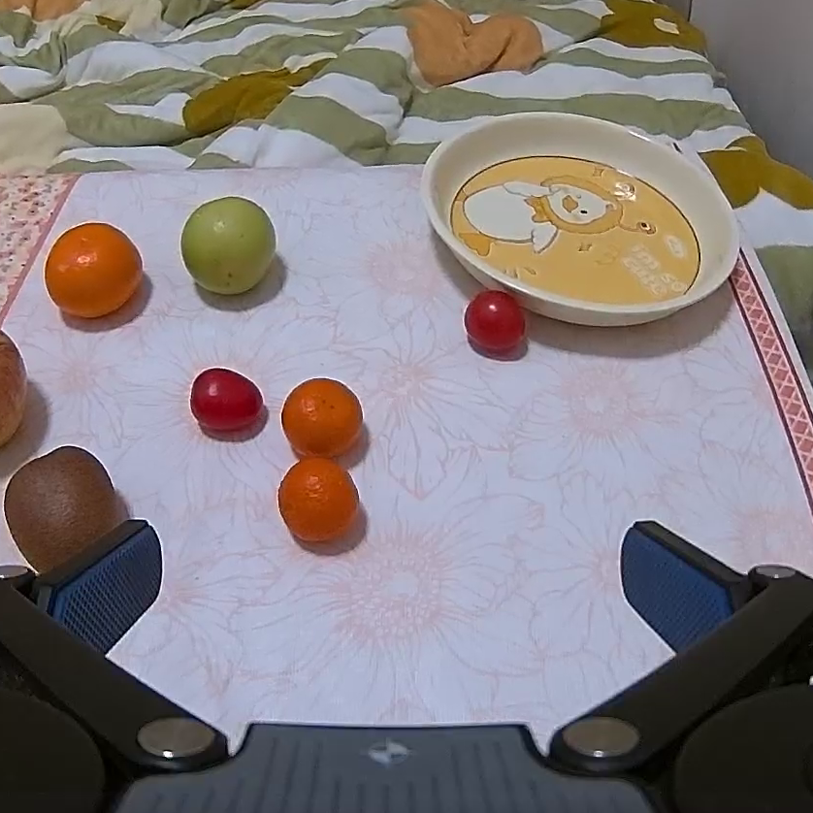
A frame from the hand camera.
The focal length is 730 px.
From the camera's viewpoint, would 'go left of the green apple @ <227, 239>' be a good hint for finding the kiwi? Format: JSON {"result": "yes"}
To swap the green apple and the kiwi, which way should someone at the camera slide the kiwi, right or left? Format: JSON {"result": "right"}
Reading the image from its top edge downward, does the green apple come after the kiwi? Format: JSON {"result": "no"}
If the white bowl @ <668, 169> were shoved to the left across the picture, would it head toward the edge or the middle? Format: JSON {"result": "the middle"}
